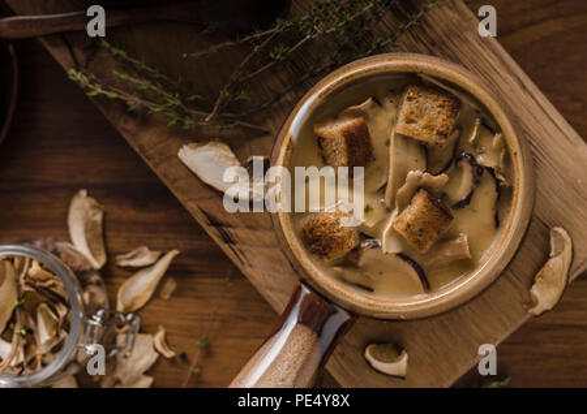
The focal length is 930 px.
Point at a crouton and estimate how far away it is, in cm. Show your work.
Position in the image: (427, 115)
Edge pixels: (399, 111), (455, 117)
Size in the image = √((455 - 399)² + (117 - 111)²) = 56 px
Real size ≈ 2.7 cm
Depth = focal length · real size / size in the image = 930 · 2.7 / 56 = 44.8 cm
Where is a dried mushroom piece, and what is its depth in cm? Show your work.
Position in the image: (552, 274)
Edge pixels: (539, 314), (565, 231)
Size in the image = √((565 - 539)² + (314 - 231)²) = 87 px
Real size ≈ 4.6 cm
Depth = focal length · real size / size in the image = 930 · 4.6 / 87 = 49.2 cm
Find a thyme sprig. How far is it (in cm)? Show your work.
Position in the image: (157, 104)
Edge pixels: (68, 73), (266, 130)
Size in the image = √((266 - 68)² + (130 - 73)²) = 206 px
Real size ≈ 11.1 cm
Depth = focal length · real size / size in the image = 930 · 11.1 / 206 = 50.1 cm
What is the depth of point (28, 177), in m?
0.565
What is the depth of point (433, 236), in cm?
44.5
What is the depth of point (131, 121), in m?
0.509
